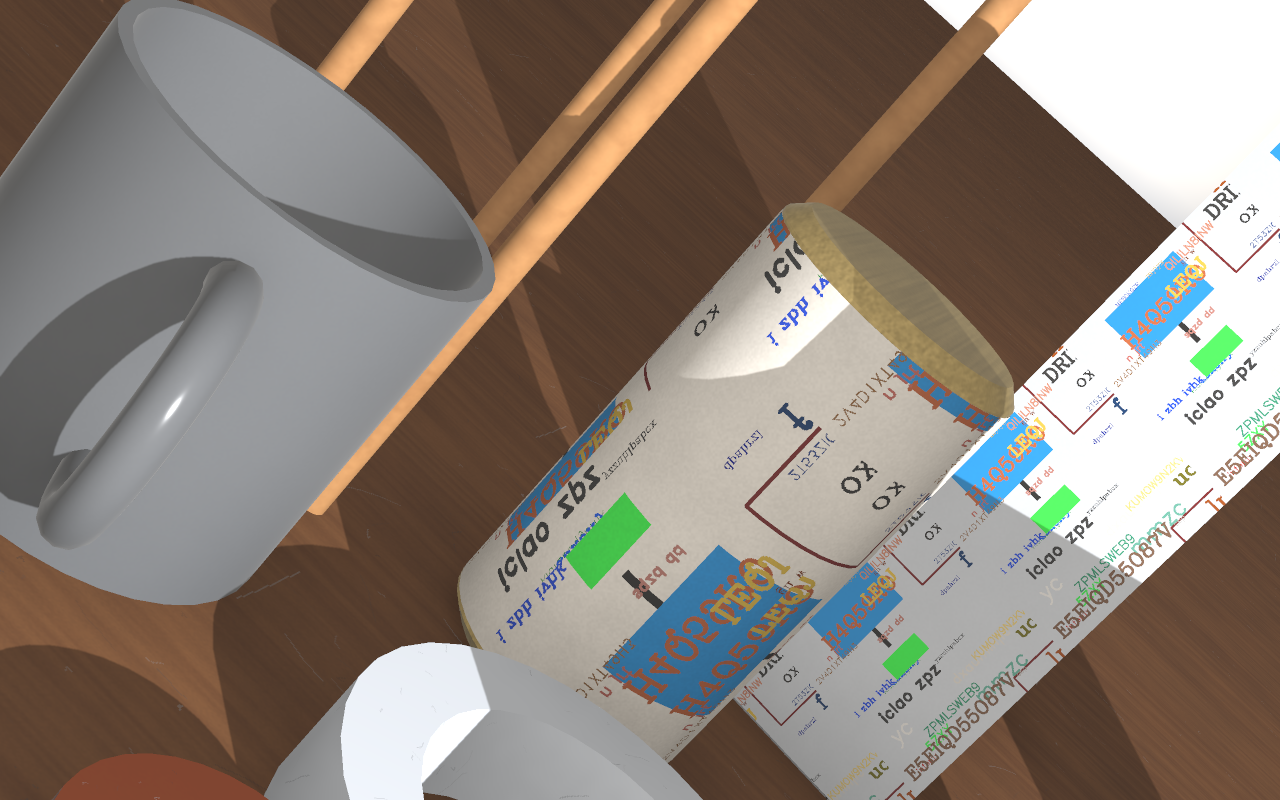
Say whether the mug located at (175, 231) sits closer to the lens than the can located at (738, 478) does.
Yes
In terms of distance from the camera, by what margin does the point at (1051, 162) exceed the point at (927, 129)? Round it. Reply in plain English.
110 cm, approximately.
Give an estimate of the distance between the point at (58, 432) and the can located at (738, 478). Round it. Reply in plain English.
About 14 cm, straight-line.
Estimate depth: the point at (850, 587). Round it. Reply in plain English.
Depth: 47 cm.
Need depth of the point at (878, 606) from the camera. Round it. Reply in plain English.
That's 47 cm.
